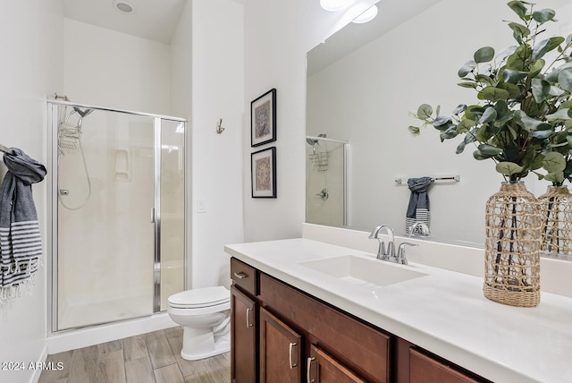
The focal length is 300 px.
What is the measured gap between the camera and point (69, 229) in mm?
2541

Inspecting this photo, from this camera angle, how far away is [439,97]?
1.22 metres

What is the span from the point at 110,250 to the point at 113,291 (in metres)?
0.37

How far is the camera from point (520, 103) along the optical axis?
0.80 metres

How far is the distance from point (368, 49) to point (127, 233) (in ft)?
8.20

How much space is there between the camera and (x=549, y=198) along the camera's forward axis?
0.92 metres

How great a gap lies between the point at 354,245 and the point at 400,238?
0.29 metres

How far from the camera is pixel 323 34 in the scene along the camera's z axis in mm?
1808

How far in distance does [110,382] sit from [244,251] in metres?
1.25

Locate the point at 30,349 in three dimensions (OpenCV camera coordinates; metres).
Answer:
(-1.45, 0.90, 1.70)

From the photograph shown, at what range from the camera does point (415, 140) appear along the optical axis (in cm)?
132

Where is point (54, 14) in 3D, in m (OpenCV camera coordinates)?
(-1.85, -1.42, 2.39)

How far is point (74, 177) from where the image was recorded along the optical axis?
2.48m

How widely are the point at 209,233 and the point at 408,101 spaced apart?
1920 mm

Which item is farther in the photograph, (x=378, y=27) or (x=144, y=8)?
(x=144, y=8)

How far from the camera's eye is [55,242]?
88.7 inches

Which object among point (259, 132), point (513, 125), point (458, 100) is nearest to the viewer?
point (513, 125)

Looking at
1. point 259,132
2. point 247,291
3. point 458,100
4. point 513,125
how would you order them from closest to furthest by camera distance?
point 513,125 → point 458,100 → point 247,291 → point 259,132

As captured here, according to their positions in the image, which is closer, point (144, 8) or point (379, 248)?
point (379, 248)

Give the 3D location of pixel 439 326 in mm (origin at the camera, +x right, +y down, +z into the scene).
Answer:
(333, 292, 648)

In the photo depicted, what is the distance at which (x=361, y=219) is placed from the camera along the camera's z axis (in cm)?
158

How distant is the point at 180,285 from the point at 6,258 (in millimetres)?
1550
